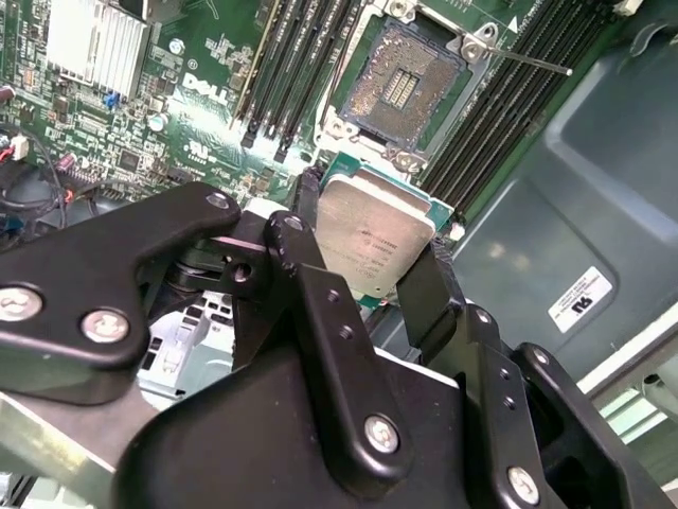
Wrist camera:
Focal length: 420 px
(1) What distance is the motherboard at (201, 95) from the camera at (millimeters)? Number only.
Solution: 242
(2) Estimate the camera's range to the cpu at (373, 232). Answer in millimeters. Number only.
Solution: 145
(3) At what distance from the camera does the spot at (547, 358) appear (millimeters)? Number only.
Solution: 113
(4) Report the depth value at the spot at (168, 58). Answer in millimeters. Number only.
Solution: 231
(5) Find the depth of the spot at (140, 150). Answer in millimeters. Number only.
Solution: 260
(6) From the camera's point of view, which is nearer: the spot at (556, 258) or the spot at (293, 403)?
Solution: spot at (293, 403)
